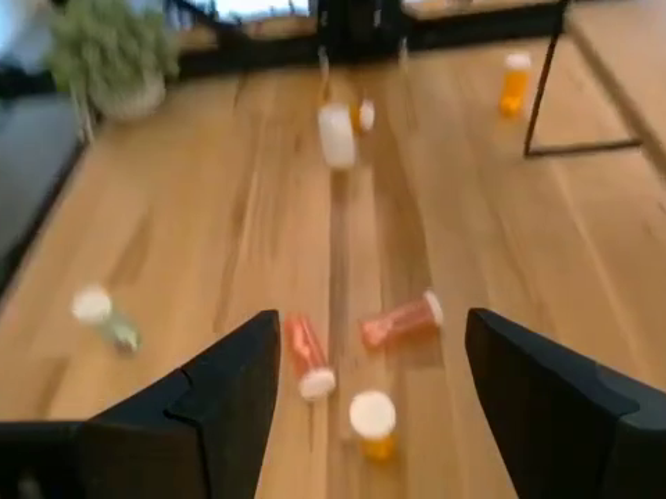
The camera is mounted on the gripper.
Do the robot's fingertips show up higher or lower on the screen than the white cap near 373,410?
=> Higher
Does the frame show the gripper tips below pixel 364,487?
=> No
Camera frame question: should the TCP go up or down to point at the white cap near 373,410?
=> Down
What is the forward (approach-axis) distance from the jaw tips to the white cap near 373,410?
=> 11.3 centimetres
